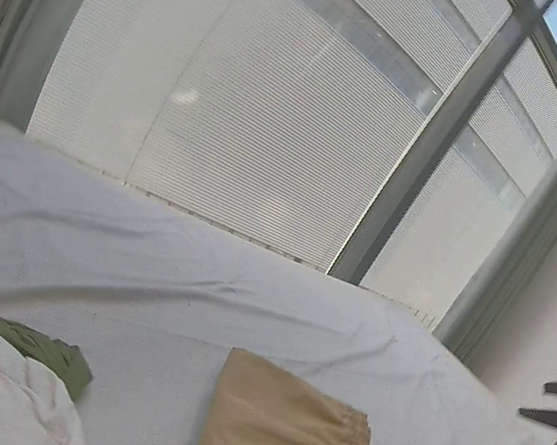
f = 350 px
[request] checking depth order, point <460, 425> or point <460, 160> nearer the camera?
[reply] point <460, 425>
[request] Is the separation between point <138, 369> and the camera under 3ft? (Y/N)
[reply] Y
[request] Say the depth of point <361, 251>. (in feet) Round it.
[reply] about 5ft
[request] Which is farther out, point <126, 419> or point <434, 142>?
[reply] point <434, 142>
